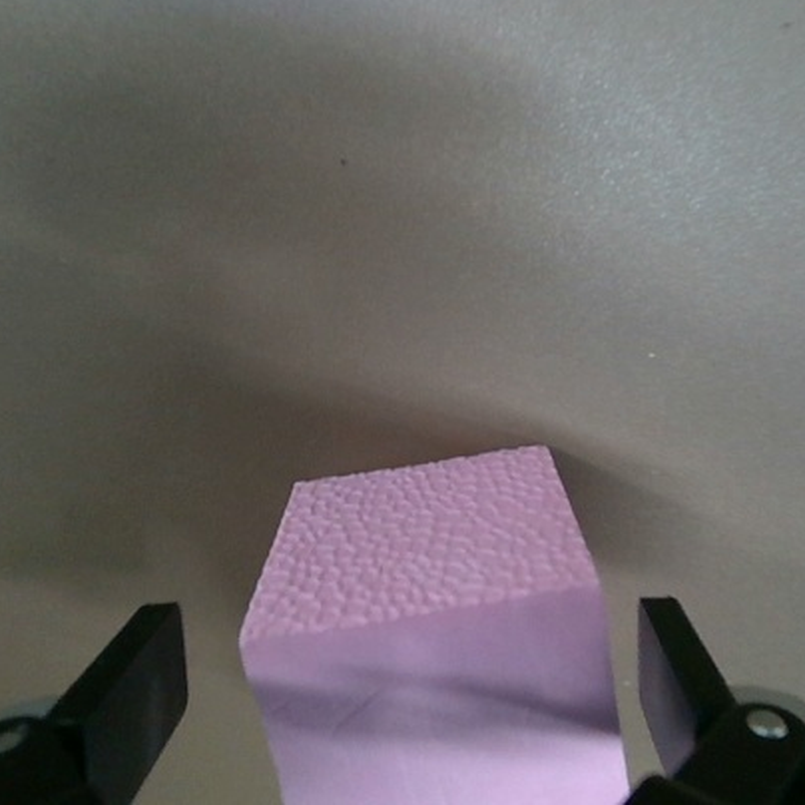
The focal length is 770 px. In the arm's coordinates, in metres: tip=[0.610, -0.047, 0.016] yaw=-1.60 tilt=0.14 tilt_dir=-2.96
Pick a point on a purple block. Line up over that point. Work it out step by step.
Purple block: at (427, 660)
Spot straight below the gripper: (414, 610)
Gap right in the picture ≈ 0.004 m
Gap up in the picture ≈ 0.016 m, after correcting for the viewing angle (in raw pixels, the point is below the landing spot)
Picture right, in the arm's axes = (cos(yaw), sin(yaw)) = (cos(-1.60), sin(-1.60)) = (-0.029, -1.000)
Picture up, in the arm's axes = (-sin(yaw), cos(yaw)) = (1.000, -0.029)
Move = gap right × picture right + gap up × picture up = 0.004 × (-0.029, -1.000) + 0.016 × (1.000, -0.029) = (0.016, -0.004) m
Goal = tip + move = (0.610, -0.047) + (0.016, -0.004) = (0.626, -0.051) m
Distance to move = √(0.016² + (-0.004)²) = 0.016 m
Lined up before moving (within 0.02 m)? 0.016 < 0.02, so yes
